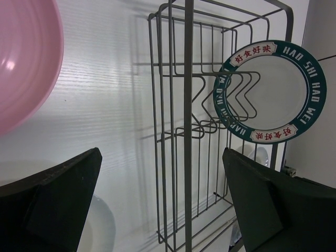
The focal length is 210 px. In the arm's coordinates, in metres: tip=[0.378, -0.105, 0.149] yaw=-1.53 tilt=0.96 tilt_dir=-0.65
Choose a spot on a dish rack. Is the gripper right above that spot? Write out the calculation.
Dish rack: pixel (188, 105)
Where the gripper would land: (86, 125)
Gap right in the image ≈ 0.066 m
Gap up in the image ≈ 0.027 m
Image right, in the arm's axes = (cos(yaw), sin(yaw)) = (cos(-1.53), sin(-1.53)) = (0.041, -0.999)
Image up, in the arm's axes = (-sin(yaw), cos(yaw)) = (0.999, 0.041)
Move = gap right · image right + gap up · image up = 0.066 · (0.041, -0.999) + 0.027 · (0.999, 0.041) = (0.030, -0.065) m
Target = tip + move = (0.378, -0.105) + (0.030, -0.065) = (0.408, -0.170) m
Distance to move = √(0.030² + (-0.065)²) = 0.072 m
Lined up (within 0.02 m)? 0.072 ≥ 0.02, so no
